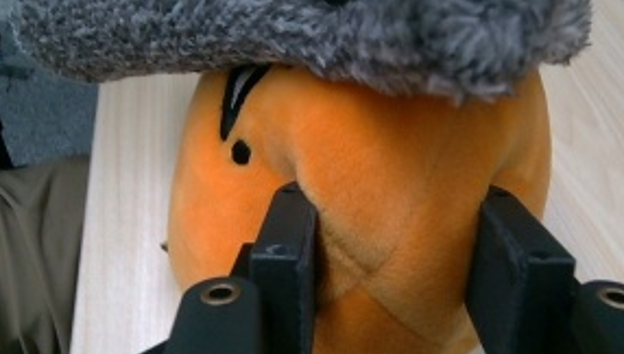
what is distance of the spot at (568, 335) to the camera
6.9cm
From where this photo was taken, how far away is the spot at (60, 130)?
112.8cm
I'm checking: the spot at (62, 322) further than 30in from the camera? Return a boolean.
False
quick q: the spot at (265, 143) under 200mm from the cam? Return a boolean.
True
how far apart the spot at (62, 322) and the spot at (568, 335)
29.1cm
